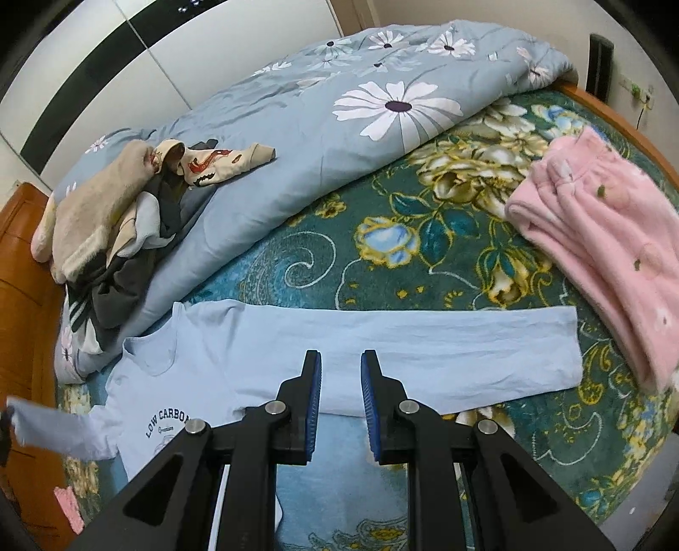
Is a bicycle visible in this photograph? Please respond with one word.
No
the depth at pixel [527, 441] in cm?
~16.4cm
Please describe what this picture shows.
A pair of black gripper jaws is positioned above a bed on which a light blue long-sleeved garment is spread out, surrounded by floral bedding, a heap of assorted clothes and a pink fleecy item.
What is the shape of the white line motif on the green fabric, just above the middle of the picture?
The white line motif curls inward in a spiral.
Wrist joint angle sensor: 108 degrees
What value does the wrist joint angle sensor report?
The wrist joint angle sensor reports 108 degrees.
